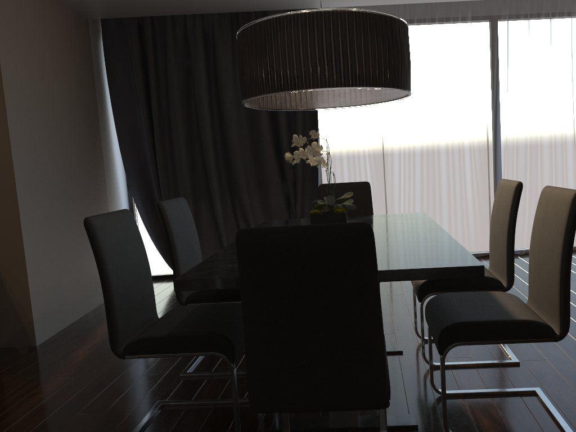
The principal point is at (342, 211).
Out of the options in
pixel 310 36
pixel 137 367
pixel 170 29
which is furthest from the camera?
pixel 170 29

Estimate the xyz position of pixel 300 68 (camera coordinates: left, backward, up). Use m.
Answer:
(0.17, -1.96, 0.57)

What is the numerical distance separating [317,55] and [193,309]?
1.25m

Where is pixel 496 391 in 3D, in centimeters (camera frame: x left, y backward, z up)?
(-72, -230, -84)

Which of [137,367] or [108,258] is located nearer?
[108,258]

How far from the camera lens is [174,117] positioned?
4686mm

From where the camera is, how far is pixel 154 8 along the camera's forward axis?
4.22 meters

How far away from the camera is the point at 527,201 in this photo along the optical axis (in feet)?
17.2

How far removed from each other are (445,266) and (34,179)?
3085mm

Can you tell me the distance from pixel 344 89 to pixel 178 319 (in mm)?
1200

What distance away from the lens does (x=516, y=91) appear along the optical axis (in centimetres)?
515

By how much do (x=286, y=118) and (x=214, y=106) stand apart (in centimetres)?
72

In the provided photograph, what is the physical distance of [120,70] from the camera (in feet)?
15.6

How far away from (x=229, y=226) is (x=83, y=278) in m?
1.36

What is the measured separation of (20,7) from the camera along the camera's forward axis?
340cm

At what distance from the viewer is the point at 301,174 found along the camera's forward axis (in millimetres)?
4884

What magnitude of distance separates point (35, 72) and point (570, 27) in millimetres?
4828

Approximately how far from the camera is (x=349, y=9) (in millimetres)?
1948

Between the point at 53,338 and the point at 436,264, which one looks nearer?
the point at 436,264

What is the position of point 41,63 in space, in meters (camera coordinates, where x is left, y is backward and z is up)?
(2.20, -3.61, 1.07)

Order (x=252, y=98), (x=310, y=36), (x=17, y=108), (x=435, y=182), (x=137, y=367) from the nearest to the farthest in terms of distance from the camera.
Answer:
(x=310, y=36)
(x=252, y=98)
(x=137, y=367)
(x=17, y=108)
(x=435, y=182)

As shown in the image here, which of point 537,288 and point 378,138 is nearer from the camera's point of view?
point 537,288

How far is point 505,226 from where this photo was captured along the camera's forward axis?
8.55ft
